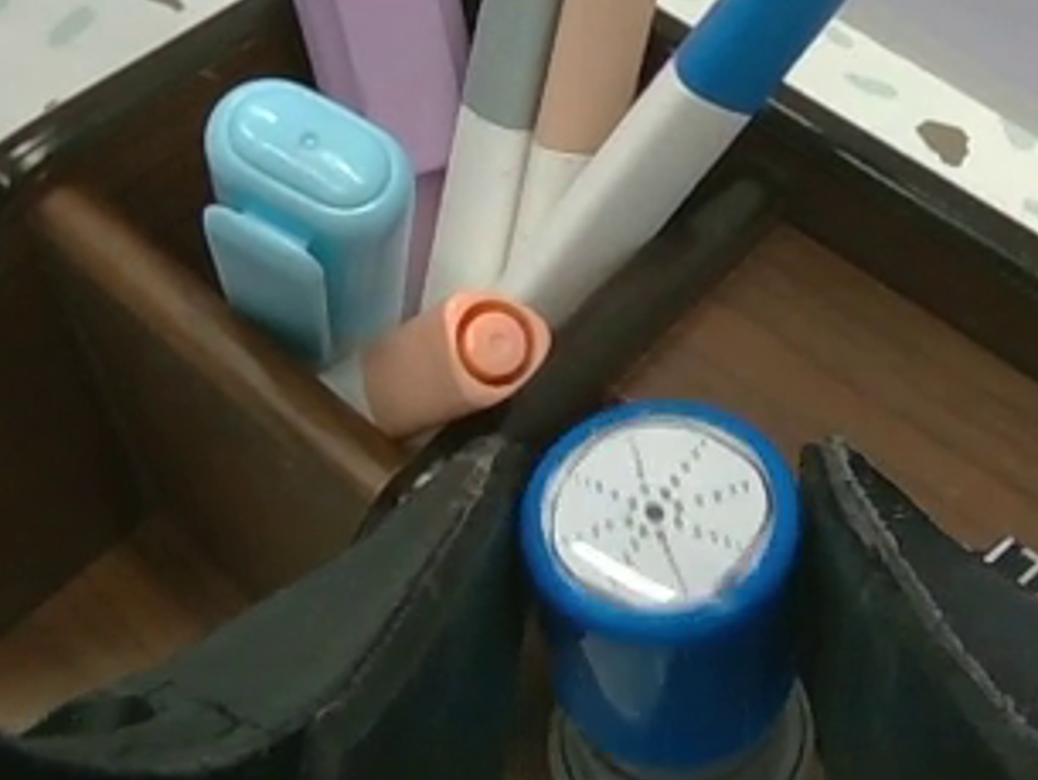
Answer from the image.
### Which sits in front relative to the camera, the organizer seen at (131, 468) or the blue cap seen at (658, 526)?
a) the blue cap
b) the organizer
a) the blue cap

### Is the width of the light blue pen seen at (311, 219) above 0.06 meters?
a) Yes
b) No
b) No

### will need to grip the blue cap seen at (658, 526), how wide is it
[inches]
0.9 inches

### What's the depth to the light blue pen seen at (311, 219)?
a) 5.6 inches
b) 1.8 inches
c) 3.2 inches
a) 5.6 inches

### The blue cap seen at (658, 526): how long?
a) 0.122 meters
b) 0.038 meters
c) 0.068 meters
b) 0.038 meters

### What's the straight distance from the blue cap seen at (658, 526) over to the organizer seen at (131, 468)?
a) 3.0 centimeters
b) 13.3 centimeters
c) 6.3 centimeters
b) 13.3 centimeters

